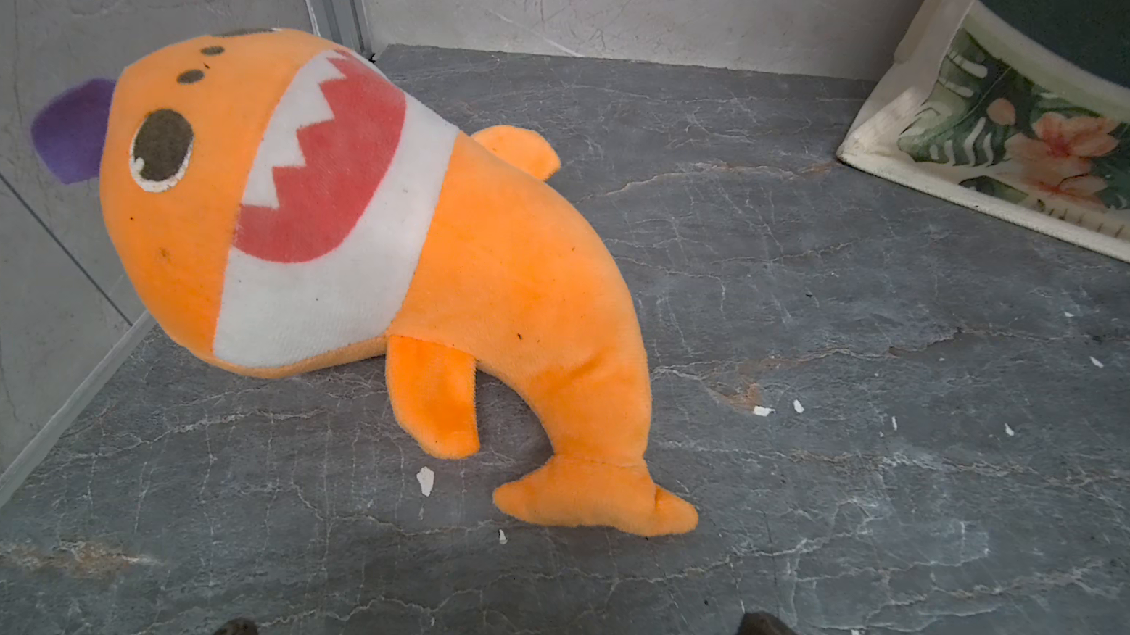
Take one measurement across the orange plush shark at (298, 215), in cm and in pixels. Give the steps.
Actual size ≈ 18.7 cm
Edge pixels: (108, 119), (650, 393)
Size in pixels = √((650 − 108)² + (393 − 119)²) = 607 px
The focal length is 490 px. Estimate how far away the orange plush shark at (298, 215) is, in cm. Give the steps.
Depth = focal length × actual size / size in pixels = 490 × 18.7 / 607 = 15.1 cm
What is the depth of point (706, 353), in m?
0.201
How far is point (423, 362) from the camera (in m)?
0.166
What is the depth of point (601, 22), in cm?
36.2
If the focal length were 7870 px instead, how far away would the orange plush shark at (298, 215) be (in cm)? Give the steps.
Depth = focal length × actual size / size in pixels = 7870 × 18.7 / 607 = 242.5 cm
